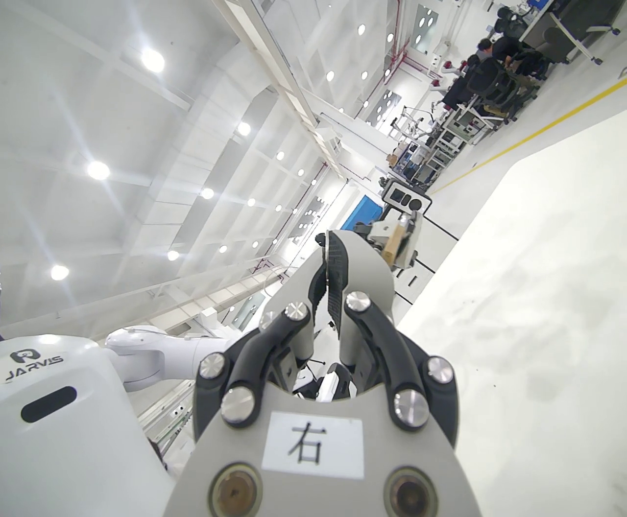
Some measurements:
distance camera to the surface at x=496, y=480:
0.17 m
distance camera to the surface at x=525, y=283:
0.29 m
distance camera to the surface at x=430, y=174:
5.58 m
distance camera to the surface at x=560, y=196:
0.32 m
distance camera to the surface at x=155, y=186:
2.96 m
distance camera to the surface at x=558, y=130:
1.96 m
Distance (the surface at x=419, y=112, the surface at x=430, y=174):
1.54 m
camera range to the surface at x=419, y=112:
5.62 m
